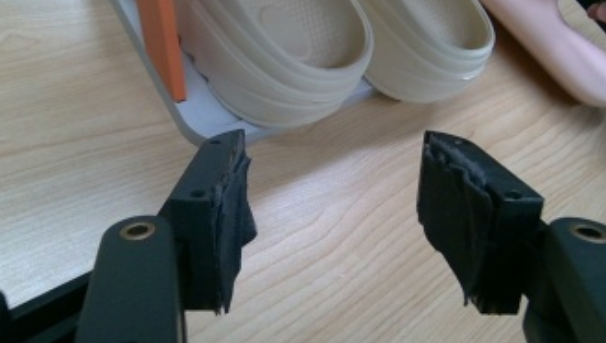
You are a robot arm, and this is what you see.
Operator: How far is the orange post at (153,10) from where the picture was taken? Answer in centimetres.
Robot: around 18.8 centimetres
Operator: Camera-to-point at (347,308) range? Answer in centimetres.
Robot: around 21.2 centimetres
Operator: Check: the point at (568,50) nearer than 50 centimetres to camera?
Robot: yep
